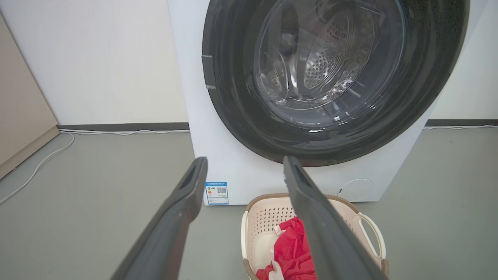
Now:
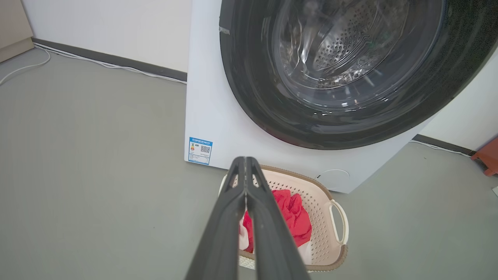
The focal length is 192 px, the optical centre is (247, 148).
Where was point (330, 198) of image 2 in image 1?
[356, 212]
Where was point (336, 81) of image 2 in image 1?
[324, 98]
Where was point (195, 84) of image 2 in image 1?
[198, 134]
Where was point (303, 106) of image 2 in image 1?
[301, 128]
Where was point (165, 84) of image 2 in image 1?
[175, 137]
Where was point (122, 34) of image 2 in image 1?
[131, 104]
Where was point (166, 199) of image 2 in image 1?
[194, 248]
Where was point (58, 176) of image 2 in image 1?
[93, 246]
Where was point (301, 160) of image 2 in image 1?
[317, 178]
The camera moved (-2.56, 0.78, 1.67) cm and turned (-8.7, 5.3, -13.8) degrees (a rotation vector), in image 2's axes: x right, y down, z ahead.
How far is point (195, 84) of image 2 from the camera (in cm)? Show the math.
In image 1: (198, 134)
Lens distortion: small
Corrected for the turn = (198, 134) rotated by (8.7, -5.3, 13.8) degrees = (186, 89)
Shift in x = 186 − 195 = -9 px, too small to triangulate
Depth by eye ≈ 43.6 cm
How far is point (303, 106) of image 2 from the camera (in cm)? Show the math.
In image 1: (301, 128)
Lens distortion: small
Corrected for the turn = (301, 128) rotated by (8.7, -5.3, 13.8) degrees = (290, 110)
Shift in x = 290 − 303 = -13 px
Pixels from centre = 290 − 247 = 43 px
Depth = (focal length × move right − pixels from centre × move ahead) ÷ shift = (192 × (-2.56) − 43 × 1.67) ÷ (-13) = (-491.52 − 71.81) ÷ (-13) = -563.33 ÷ (-13) = 43.3 cm
